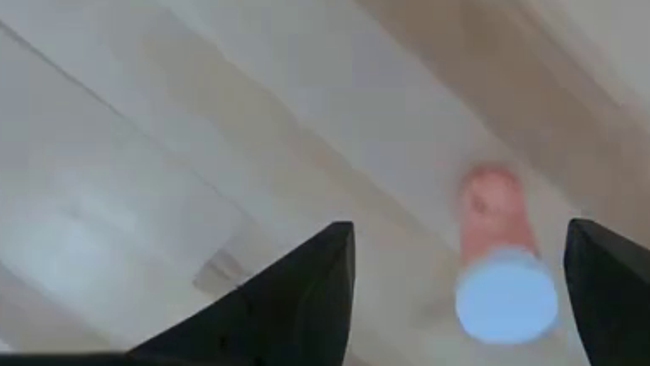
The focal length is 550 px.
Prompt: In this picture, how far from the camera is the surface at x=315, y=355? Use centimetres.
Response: Depth: 8.1 centimetres.

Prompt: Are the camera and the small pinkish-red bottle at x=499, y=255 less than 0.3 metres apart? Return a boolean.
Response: True

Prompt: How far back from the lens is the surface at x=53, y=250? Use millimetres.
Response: The depth is 243 millimetres.

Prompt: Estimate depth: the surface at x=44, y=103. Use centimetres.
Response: The surface at x=44, y=103 sits about 21.2 centimetres away.

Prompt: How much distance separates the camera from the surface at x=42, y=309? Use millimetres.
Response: It's roughly 260 millimetres from the lens.

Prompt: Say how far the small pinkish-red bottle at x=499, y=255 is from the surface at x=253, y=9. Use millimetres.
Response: I get 109 millimetres.

